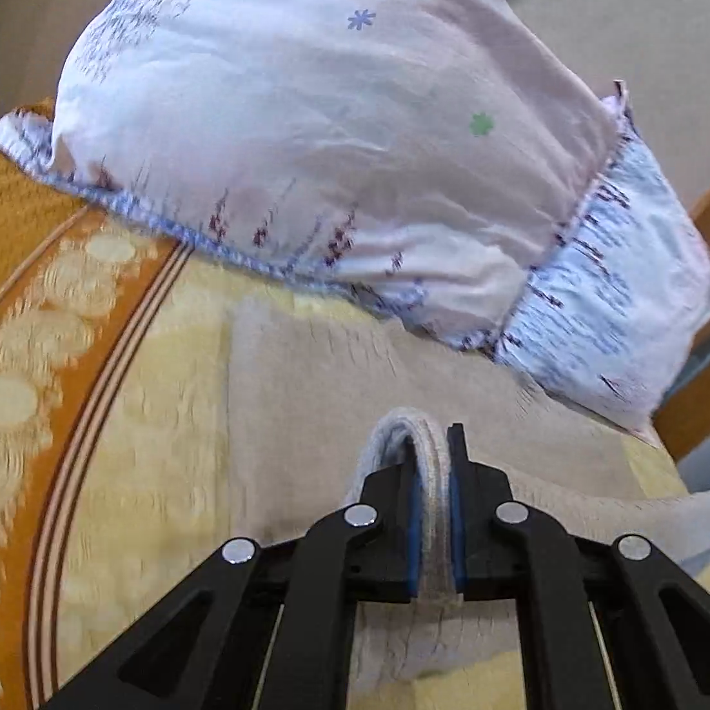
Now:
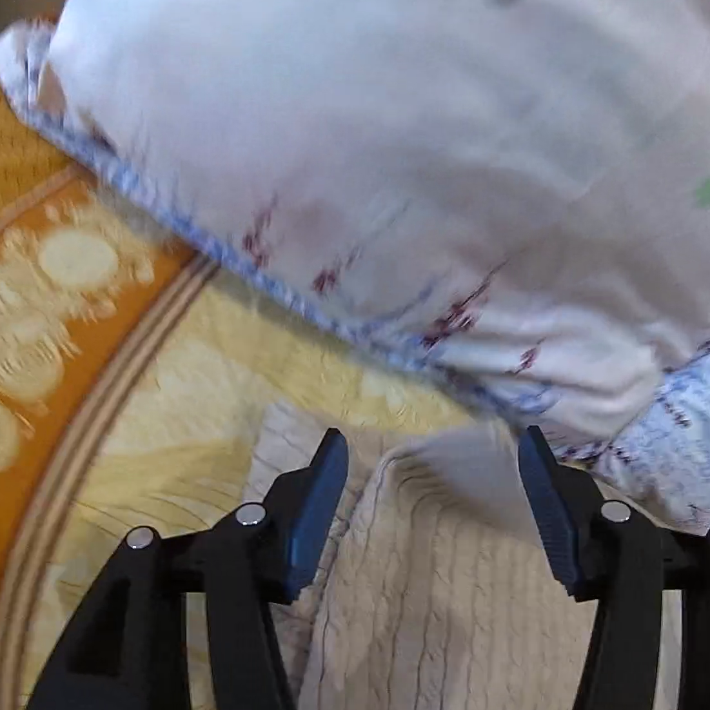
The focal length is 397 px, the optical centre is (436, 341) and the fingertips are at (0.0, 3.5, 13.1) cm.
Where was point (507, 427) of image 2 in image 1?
[405, 323]
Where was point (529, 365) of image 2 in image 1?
[399, 265]
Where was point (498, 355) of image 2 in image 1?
[376, 262]
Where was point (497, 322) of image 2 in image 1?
[367, 239]
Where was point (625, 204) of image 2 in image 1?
[420, 147]
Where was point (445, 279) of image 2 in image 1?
[325, 216]
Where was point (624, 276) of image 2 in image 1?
[443, 193]
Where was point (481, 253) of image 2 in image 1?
[342, 196]
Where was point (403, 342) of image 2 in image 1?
[314, 268]
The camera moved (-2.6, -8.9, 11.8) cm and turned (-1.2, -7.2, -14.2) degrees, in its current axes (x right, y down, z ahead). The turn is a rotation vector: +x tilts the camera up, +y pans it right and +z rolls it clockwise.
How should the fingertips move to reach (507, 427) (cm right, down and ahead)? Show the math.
In image 1: (405, 323)
Lens distortion: small
Without the rotation = (405, 323) rotated by (1.2, 7.2, 14.2) degrees = (461, 314)
Disparity in y = 314 - 427 = -113 px
Pixels from centre = 314 - 341 = -27 px
Depth = (focal length · move down - pixels from centre · move ahead) / disparity = (397 · (-8.9) - (-27) · 11.8) / (-113) = (-3533.3 - (-318.6)) / (-113) = -3214.7 / (-113) = 28.4 cm
Right of the camera ≈ 5.2 cm
Down from the camera ≈ 6.4 cm
From the fingertips = (right, down, depth) - fingertips = (5.2, 6.4, 28.4) - (0.0, 3.5, 13.1) = (5.2, 2.9, 15.3) cm
If I closed now, would that point be between the fingertips? no
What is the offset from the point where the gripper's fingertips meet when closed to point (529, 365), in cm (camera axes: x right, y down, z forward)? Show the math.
In image 1: (399, 265)
Lens distortion: small
Without the rotation = (399, 265) rotated by (1.2, 7.2, 14.2) degrees = (469, 256)
Disparity in y = 256 - 365 = -109 px
Pixels from centre = 256 - 341 = -85 px
Depth = (focal length · move down - pixels from centre · move ahead) / disparity = (397 · (-8.9) - (-85) · 11.8) / (-109) = (-3533.3 - (-1003)) / (-109) = -2530.3 / (-109) = 23.2 cm
Right of the camera = (x - centre x) · depth / focal length = (529 - 436) · 23.2 / 397 = 5.4 cm
Down from the camera = (y - centre y) · depth / focal length = (365 - 341) · 23.2 / 397 = 1.4 cm
From the fingertips = (right, down, depth) - fingertips = (5.4, 1.4, 23.2) - (0.0, 3.5, 13.1) = (5.4, -2.1, 10.1) cm
If I closed now, would that point be between the fingertips? no
